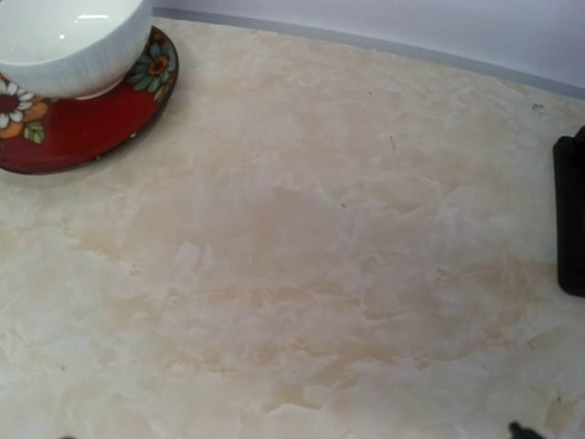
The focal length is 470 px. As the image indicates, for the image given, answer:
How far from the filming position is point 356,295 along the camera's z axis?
0.25m

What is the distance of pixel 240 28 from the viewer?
14.30 inches

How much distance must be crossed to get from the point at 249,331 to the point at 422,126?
178mm

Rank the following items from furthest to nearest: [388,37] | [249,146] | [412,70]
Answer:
1. [388,37]
2. [412,70]
3. [249,146]

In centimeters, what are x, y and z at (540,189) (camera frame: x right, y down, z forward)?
(16.3, -1.9, 27.8)

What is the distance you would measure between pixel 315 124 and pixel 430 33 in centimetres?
13.9

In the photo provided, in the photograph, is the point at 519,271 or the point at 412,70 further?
the point at 412,70

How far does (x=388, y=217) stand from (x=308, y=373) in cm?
10.3

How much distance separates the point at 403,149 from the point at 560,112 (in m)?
0.13

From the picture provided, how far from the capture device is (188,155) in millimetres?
300

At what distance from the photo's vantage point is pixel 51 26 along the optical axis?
1.024 ft

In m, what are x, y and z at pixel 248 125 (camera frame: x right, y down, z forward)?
(-0.027, -0.064, 0.311)

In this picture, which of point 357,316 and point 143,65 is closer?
point 357,316

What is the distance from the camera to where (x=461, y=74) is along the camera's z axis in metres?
0.33

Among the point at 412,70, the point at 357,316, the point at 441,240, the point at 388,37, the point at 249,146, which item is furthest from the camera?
the point at 388,37

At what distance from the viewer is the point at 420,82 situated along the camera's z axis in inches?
12.87

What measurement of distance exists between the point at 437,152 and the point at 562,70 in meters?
0.16

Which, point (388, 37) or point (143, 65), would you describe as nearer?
point (143, 65)

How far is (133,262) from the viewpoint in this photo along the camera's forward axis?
263 millimetres

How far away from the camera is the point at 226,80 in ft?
1.10

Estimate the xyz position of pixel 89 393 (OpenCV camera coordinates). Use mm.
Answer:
(-104, 91, 225)

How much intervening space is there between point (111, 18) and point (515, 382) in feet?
1.16

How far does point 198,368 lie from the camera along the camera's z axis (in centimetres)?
23.2
